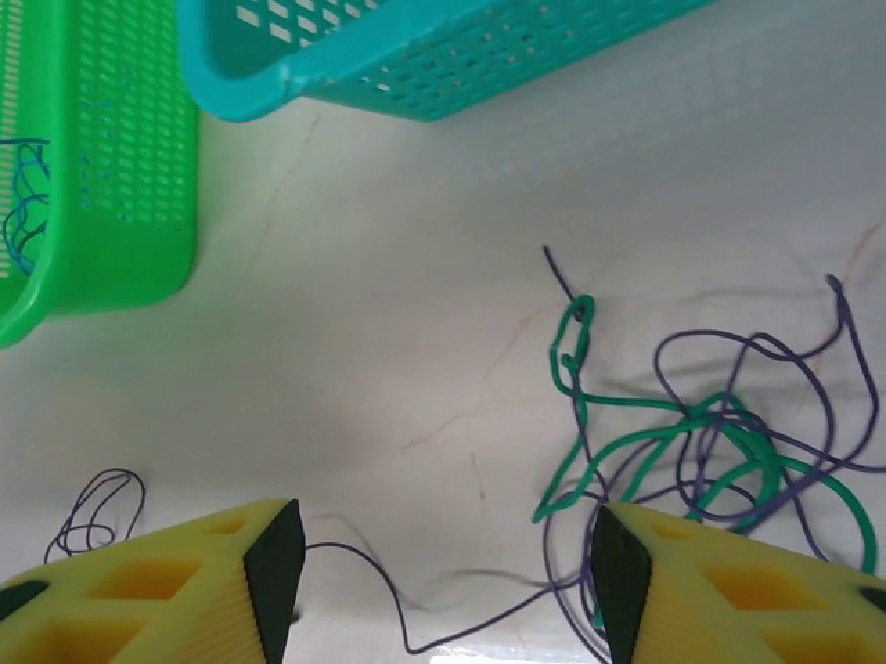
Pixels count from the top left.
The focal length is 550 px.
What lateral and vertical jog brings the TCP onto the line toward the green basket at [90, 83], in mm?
left: 168 millimetres, up: 63 millimetres
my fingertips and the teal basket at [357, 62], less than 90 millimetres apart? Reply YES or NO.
NO
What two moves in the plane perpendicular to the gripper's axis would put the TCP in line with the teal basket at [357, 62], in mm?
left: 25 millimetres, up: 72 millimetres
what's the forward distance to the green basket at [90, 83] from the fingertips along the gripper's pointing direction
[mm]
209 millimetres
